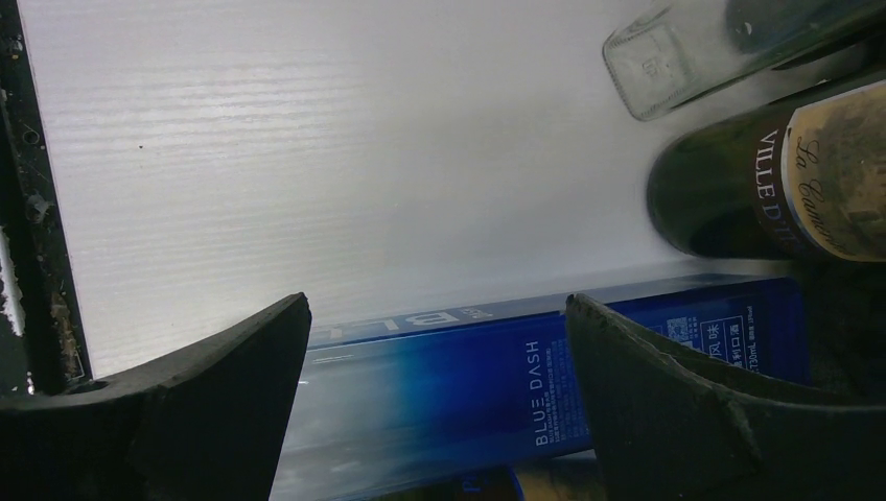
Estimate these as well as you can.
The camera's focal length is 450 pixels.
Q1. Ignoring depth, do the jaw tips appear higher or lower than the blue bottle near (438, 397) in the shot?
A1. Higher.

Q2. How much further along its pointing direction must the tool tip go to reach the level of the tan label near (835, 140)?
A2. Approximately 4.9 cm.

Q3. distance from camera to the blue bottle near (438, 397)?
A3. Approximately 17.4 cm.

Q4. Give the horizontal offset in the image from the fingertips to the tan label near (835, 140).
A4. 14.1 cm to the right.

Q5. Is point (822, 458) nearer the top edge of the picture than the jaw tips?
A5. No.

